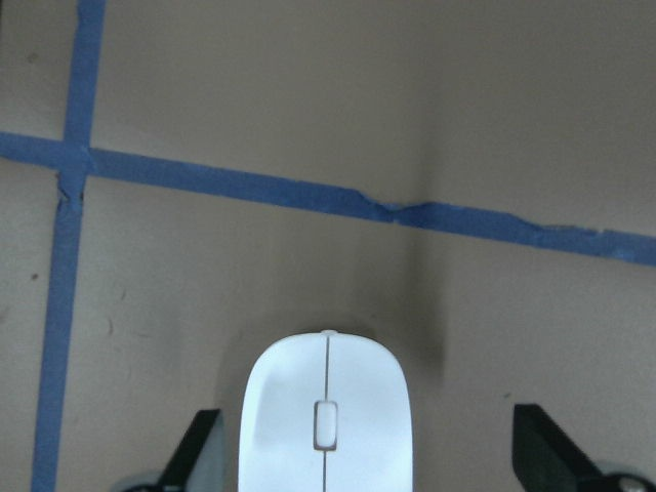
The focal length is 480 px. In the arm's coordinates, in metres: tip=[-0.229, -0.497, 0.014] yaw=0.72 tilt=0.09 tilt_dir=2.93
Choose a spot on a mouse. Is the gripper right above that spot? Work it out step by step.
Mouse: at (324, 420)
Spot straight below the gripper: (365, 417)
Gap right in the image ≈ -0.014 m
Gap up in the image ≈ 0.001 m
Image right, in the arm's axes = (cos(yaw), sin(yaw)) = (cos(0.72), sin(0.72)) = (0.752, 0.659)
Image up, in the arm's axes = (-sin(yaw), cos(yaw)) = (-0.659, 0.752)
Move = gap right × image right + gap up × image up = -0.014 × (0.752, 0.659) + 0.001 × (-0.659, 0.752) = (-0.011, -0.008) m
Target = tip + move = (-0.229, -0.497) + (-0.011, -0.008) = (-0.240, -0.505) m
Distance to move = √((-0.011)² + (-0.008)²) = 0.014 m
Lined up (within 0.02 m)? 0.014 < 0.02, so yes
